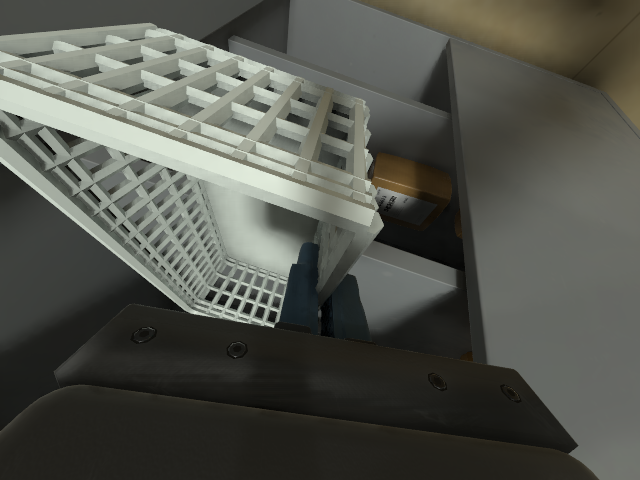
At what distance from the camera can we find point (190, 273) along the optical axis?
23.0 centimetres

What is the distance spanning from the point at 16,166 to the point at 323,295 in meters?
0.119

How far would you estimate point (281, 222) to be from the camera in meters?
0.195

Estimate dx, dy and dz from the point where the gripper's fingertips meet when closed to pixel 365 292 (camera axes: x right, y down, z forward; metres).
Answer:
(0.062, 0.059, 0.165)

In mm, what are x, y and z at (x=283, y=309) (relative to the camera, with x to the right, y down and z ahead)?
(-14, 26, 88)

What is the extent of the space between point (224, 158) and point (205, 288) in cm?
25.7

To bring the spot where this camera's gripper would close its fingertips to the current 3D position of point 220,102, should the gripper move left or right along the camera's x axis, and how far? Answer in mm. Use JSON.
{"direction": "left", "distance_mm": 30}

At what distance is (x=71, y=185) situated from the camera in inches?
3.89

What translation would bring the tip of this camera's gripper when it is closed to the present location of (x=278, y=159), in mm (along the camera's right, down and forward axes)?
(-11, -34, -89)

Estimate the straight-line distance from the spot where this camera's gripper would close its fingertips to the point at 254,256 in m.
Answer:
0.138

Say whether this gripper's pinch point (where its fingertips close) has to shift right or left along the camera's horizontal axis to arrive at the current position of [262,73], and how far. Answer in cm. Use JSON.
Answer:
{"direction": "left", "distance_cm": 2.3}

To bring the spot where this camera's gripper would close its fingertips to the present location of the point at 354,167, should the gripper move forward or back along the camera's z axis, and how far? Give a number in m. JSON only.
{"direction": "back", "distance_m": 0.086}

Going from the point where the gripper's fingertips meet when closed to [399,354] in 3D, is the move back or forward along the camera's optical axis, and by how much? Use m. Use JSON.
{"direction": "back", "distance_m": 0.088}

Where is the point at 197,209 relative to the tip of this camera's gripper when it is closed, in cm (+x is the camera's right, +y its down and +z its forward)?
(-9.9, -3.6, 3.6)

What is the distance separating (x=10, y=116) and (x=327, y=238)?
11.6cm

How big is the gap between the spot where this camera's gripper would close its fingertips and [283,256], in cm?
10.3

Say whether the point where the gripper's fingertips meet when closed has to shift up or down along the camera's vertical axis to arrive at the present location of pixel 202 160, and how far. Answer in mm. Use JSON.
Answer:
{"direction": "up", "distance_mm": 30}

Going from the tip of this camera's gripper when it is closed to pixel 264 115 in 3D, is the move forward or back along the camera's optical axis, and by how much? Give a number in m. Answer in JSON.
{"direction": "back", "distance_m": 0.079}

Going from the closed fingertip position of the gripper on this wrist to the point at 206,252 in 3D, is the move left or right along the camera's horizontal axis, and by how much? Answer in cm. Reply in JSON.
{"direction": "left", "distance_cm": 11.3}

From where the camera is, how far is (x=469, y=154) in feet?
1.082
